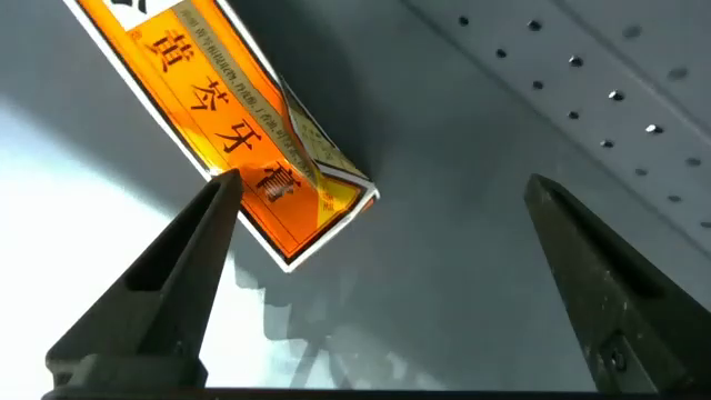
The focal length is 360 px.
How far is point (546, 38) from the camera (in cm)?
15.8
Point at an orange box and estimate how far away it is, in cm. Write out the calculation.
Location: (181, 50)
Edge pixels: (173, 139), (268, 63)
Size in pixels = sqrt((268 - 173)^2 + (139 - 63)^2) = 122 px
Actual size: about 4.9 cm
Depth = focal length * actual size / size in pixels = 360 * 4.9 / 122 = 14.5 cm
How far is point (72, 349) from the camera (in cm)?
6.6
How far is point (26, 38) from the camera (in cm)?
16.8
